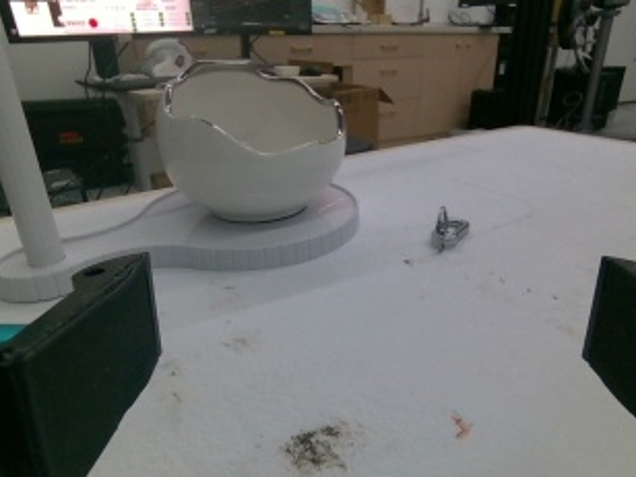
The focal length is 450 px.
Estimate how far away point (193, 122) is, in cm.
27.5
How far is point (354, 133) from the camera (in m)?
2.314
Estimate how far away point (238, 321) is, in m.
0.232
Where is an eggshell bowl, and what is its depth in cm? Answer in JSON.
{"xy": [248, 129], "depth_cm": 37.1}
